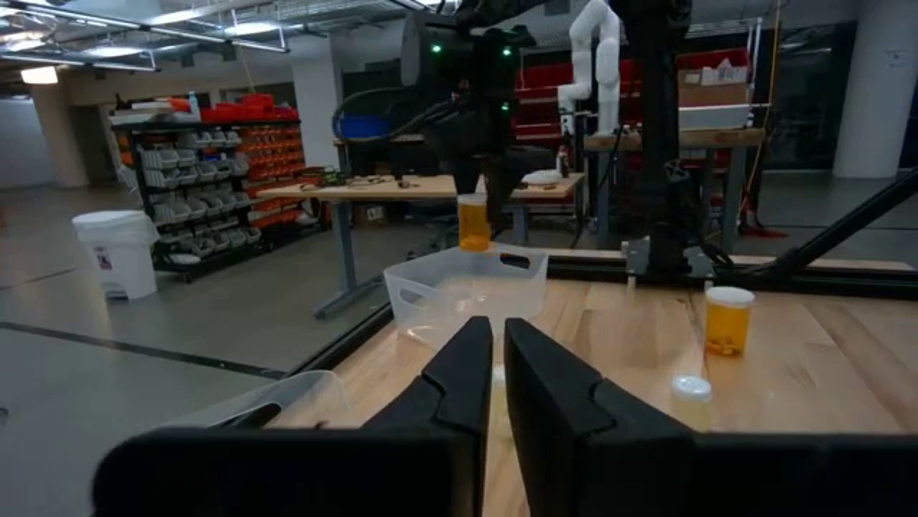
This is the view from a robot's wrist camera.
Q1. Looking at the image, how far left or right of the fingertips is the white cap at pixel 690,387?
[A] left 15.8 cm
[B] right 15.8 cm
A1. B

Q2. Would a 46 cm advance of the TCP along its approach vector fall short of the white cap at pixel 690,387?
[A] No
[B] Yes
A2. A

